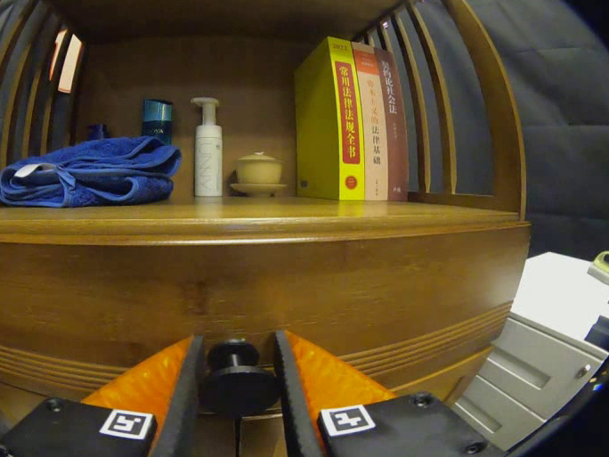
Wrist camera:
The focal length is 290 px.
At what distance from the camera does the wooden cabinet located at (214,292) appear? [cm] Depth: 14.7 cm.
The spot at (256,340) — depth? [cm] Its depth is about 15.6 cm.
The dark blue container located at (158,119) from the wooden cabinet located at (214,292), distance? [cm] Around 40.5 cm, point to point.
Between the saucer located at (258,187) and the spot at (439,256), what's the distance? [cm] Around 32.9 cm, point to point.
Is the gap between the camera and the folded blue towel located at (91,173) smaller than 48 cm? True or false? true
